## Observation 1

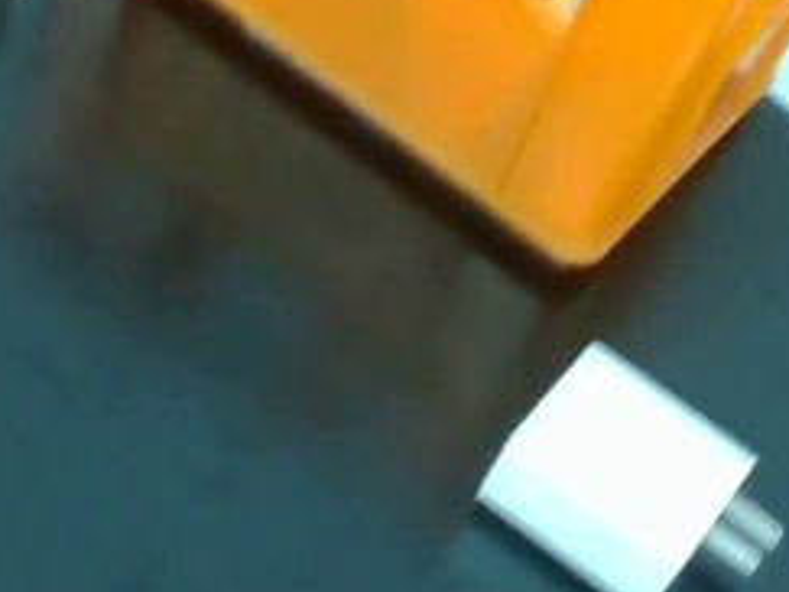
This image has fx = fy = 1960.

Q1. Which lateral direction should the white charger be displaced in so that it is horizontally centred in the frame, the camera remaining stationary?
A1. left

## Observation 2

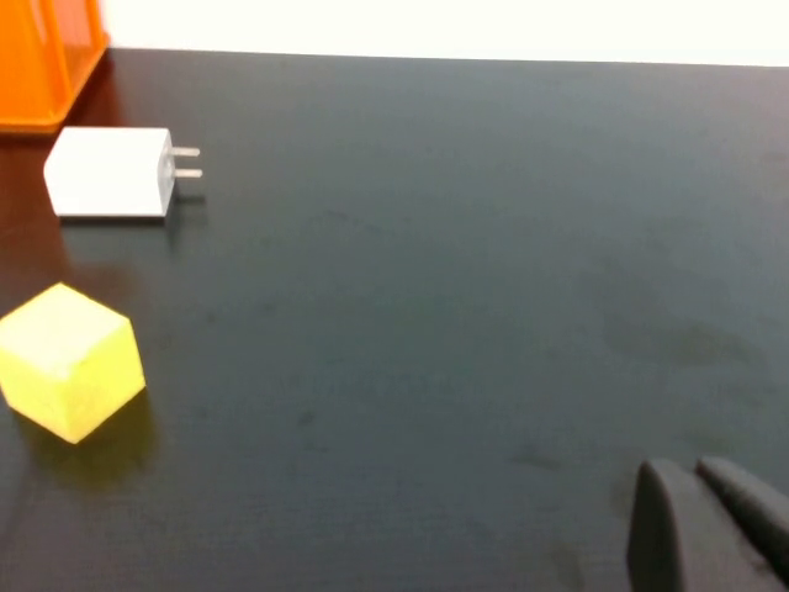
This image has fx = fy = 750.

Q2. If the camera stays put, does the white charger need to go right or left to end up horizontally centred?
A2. right

